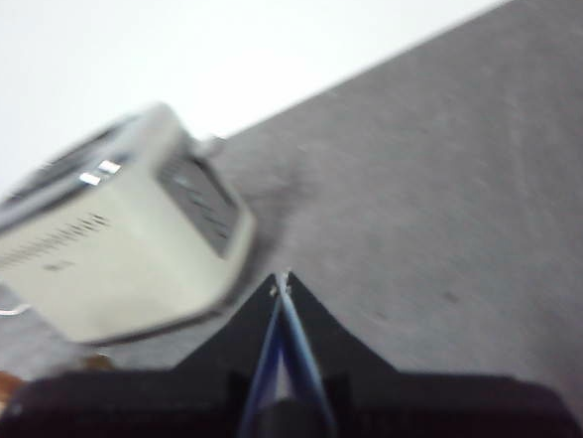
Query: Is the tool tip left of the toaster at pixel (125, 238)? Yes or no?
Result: no
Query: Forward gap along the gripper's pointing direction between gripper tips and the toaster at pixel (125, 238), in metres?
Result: 0.242 m
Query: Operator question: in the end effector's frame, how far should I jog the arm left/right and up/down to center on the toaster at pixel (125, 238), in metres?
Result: left: 0.134 m, then down: 0.100 m
